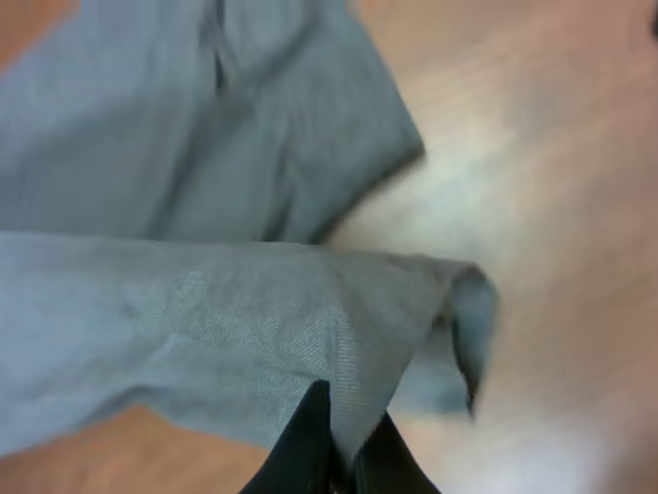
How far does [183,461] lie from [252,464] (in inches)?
2.36

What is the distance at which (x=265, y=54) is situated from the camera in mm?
340

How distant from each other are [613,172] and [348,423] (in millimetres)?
263

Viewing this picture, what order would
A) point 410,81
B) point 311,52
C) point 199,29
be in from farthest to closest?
point 199,29
point 311,52
point 410,81

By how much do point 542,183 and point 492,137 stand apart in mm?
42

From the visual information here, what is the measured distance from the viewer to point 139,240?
0.347 m

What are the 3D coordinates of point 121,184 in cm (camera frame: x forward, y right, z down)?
(37.7, -17.4, -5.3)

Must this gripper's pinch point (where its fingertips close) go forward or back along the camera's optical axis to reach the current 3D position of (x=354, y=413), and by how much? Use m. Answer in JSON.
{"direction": "back", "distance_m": 0.019}

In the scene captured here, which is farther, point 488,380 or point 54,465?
point 54,465

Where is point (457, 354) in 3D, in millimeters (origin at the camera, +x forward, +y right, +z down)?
(284, 83, 69)

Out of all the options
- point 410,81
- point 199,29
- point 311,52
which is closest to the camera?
point 410,81

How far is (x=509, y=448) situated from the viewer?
10.74 inches

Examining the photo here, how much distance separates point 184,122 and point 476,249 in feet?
0.809

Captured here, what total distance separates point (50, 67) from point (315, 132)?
0.273m

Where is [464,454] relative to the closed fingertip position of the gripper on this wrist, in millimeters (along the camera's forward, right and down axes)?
(186, 84, 98)

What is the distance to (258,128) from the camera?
0.339 metres

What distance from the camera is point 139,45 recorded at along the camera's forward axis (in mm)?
379

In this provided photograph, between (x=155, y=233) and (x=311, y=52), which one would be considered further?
(x=155, y=233)

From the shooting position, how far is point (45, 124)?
407mm

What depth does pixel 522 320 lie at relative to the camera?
0.898 feet

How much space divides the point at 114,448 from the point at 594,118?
0.428 m

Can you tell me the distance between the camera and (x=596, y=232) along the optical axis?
0.263 metres

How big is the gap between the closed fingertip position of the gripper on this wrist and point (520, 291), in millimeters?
215

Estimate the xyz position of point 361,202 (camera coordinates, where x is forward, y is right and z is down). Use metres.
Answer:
(0.310, 0.023, -0.031)

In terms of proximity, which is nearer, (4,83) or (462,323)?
(462,323)

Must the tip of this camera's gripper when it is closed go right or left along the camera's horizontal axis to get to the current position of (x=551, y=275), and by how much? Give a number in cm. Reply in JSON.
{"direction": "right", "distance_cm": 13.5}

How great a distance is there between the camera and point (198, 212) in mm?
352
